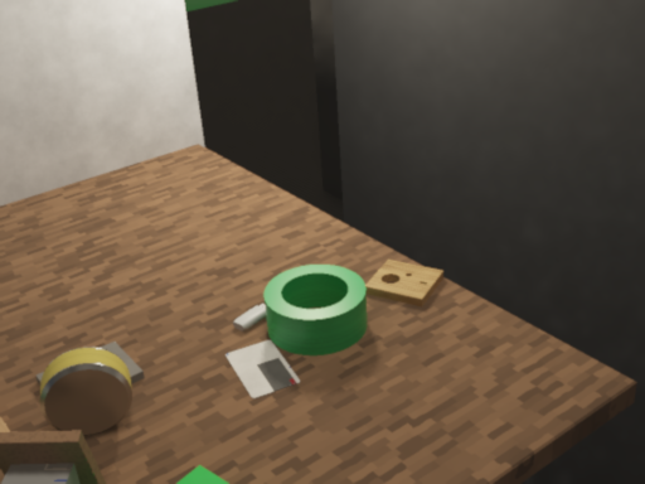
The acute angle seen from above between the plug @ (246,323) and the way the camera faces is 42°.
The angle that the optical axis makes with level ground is 29°.
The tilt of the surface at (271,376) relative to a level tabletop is 0°.
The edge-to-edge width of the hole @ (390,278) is 0.9 in.
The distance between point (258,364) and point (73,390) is 7.9 in.
